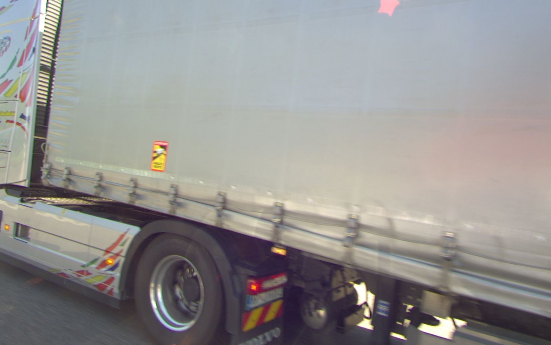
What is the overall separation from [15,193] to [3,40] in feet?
6.27

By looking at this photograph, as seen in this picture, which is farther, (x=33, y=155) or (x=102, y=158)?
(x=33, y=155)

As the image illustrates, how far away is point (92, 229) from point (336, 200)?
2.54 metres

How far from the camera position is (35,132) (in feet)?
15.2

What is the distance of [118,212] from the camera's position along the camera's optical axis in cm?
465

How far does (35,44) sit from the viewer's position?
187 inches

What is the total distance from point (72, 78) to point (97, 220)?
149 cm

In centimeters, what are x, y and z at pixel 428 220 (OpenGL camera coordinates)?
(83, -25, -217)

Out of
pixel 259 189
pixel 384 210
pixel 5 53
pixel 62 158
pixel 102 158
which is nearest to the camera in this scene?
pixel 384 210

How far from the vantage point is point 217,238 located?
3709mm

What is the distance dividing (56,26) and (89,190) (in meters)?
1.81

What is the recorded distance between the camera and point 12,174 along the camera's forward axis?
469 cm

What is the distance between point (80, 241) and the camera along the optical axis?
3907 millimetres

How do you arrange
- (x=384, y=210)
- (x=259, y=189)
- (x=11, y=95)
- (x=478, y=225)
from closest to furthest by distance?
1. (x=478, y=225)
2. (x=384, y=210)
3. (x=259, y=189)
4. (x=11, y=95)

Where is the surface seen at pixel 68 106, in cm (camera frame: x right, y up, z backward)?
(-221, 68, -431)

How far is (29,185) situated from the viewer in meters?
4.49

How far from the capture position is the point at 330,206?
251cm

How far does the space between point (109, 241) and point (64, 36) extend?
2337mm

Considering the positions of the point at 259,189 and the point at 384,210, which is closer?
the point at 384,210

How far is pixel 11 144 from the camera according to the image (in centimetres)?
475

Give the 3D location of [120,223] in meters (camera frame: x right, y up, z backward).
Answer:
(-1.53, -0.49, -3.96)

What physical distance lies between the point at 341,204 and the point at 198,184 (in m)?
1.22

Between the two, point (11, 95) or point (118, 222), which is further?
point (11, 95)
